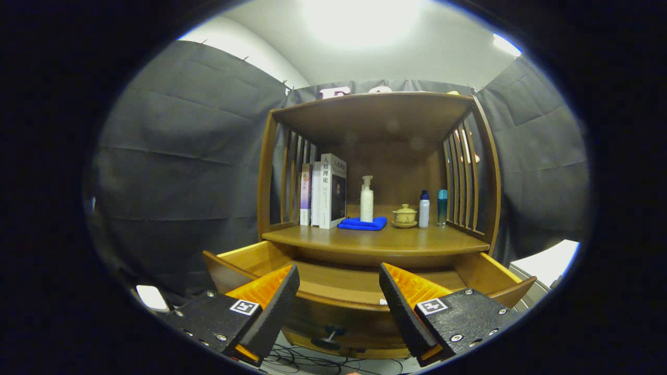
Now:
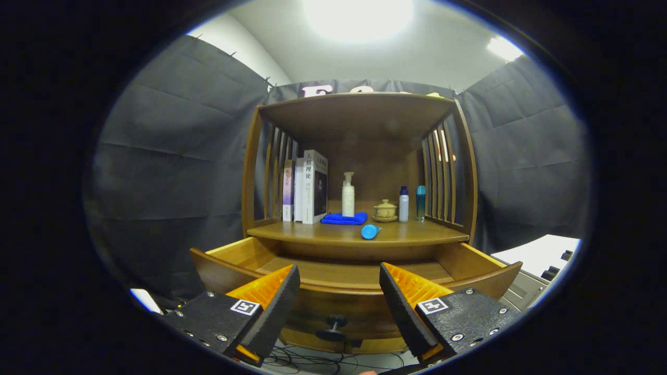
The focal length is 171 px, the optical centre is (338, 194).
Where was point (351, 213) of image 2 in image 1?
[369, 218]
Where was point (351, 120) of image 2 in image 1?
[369, 122]
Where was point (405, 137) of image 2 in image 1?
[425, 138]
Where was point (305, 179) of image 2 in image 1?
[322, 183]
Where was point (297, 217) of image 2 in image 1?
[314, 222]
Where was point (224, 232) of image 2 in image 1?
[243, 234]
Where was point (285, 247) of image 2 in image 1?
[301, 251]
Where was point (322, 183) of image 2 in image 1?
[341, 187]
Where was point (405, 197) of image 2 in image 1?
[426, 201]
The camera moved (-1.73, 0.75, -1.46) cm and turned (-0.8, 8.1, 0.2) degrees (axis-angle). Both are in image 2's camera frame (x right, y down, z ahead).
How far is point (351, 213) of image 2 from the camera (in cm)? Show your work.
In image 1: (369, 218)
Lens distortion: small
Without the rotation = (369, 218) rotated by (0.8, -8.1, -0.2) degrees = (345, 215)
Disparity in x = 345 - 351 = -6 px, too small to triangulate
Depth ≈ 57.7 cm
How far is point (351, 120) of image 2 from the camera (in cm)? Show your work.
In image 1: (369, 122)
Lens distortion: too large to triangulate
Depth ≈ 49.6 cm
